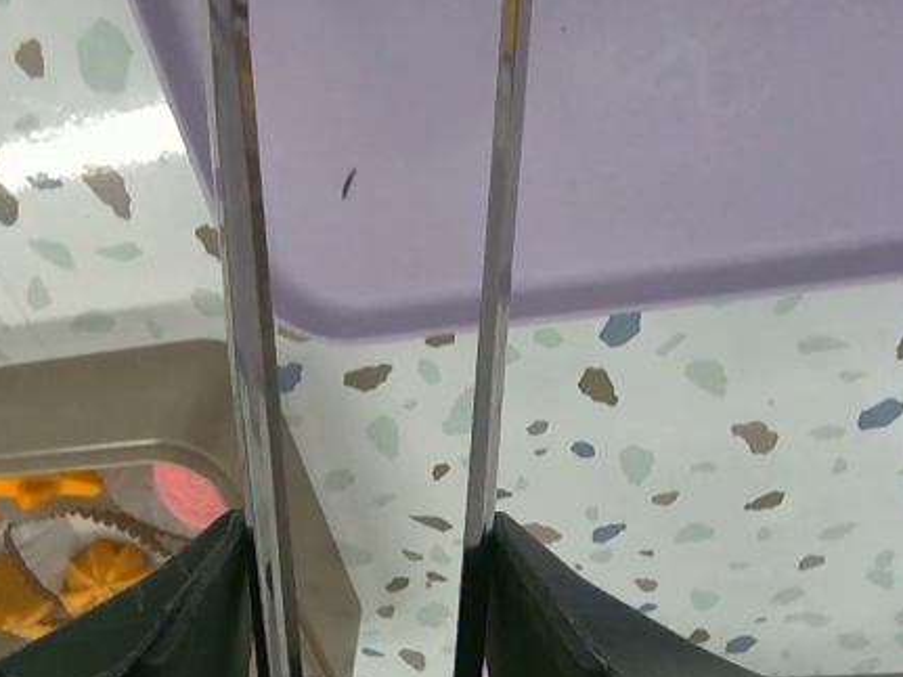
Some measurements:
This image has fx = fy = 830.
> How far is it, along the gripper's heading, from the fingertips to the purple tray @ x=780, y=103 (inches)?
4.9 inches
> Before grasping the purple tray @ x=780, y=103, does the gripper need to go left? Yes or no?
no
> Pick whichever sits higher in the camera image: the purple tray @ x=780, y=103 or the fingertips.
the purple tray @ x=780, y=103
